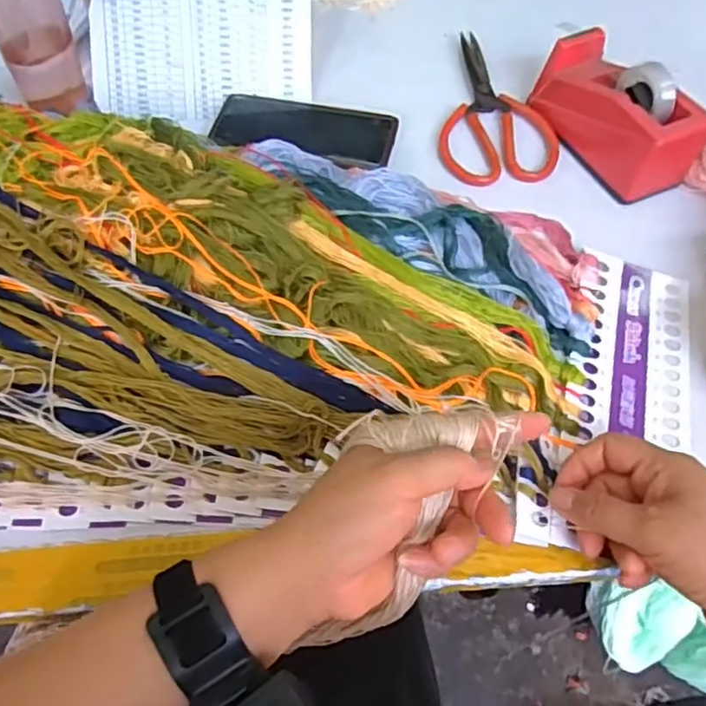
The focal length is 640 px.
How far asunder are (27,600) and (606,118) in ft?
1.872

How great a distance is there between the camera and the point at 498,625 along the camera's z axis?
101.1 centimetres

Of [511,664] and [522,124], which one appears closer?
[522,124]

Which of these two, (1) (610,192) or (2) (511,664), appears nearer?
(1) (610,192)

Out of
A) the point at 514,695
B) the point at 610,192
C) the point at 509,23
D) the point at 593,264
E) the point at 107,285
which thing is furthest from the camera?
the point at 514,695

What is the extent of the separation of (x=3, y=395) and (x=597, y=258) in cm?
45.8

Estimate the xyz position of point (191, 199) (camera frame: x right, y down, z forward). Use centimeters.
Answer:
(-11.8, -11.0, 45.9)

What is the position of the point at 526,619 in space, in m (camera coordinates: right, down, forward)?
(0.269, 0.420, 1.022)

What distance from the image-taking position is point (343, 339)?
45.9 cm

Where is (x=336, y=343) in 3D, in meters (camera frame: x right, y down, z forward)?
(-0.013, -0.006, 0.452)

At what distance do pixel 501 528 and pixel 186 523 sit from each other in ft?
0.671

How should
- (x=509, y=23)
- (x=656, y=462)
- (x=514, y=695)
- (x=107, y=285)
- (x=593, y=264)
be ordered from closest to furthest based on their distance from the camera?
(x=656, y=462) < (x=107, y=285) < (x=593, y=264) < (x=509, y=23) < (x=514, y=695)

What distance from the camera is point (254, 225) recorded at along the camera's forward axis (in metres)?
0.460

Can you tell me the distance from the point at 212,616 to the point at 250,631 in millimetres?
22

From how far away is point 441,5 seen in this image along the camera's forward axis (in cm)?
72.3

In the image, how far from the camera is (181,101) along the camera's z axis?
2.023 ft

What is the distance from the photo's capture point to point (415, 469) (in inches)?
12.36

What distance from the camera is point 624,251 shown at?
22.08 inches

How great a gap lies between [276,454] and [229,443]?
33 millimetres

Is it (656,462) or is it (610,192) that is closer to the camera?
(656,462)

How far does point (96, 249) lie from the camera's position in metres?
0.452

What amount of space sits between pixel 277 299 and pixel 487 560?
21.9cm

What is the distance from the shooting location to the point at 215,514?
40.5 cm
